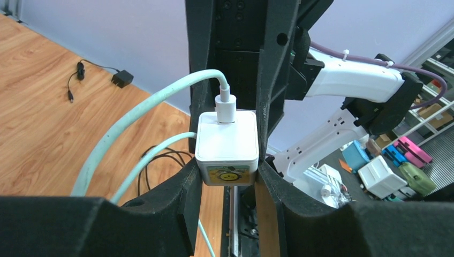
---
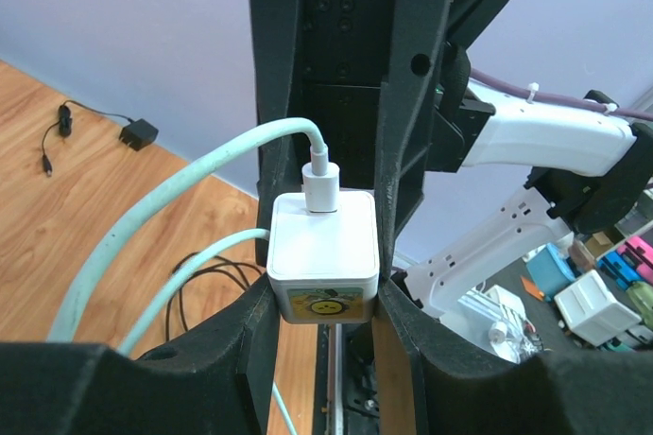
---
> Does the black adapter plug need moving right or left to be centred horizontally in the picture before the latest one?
Right.
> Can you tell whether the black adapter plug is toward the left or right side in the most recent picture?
Left.
